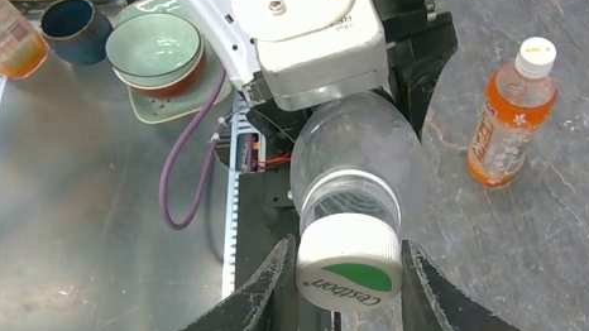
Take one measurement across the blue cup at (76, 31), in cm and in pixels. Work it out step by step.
Actual span ≈ 8.2 cm
Opposite edges: (56, 51), (99, 11)
Apparent span = sqrt((99 - 56)^2 + (51 - 11)^2) = 59 px
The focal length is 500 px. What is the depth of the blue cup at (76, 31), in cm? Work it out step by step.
Distance = focal length * actual span / apparent span = 500 * 8.2 / 59 = 69.5 cm
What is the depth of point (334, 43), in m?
0.156
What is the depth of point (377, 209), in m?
0.146
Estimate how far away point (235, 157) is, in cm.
63.8
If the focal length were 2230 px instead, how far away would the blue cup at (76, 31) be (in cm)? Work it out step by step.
Distance = focal length * actual span / apparent span = 2230 * 8.2 / 59 = 309.9 cm
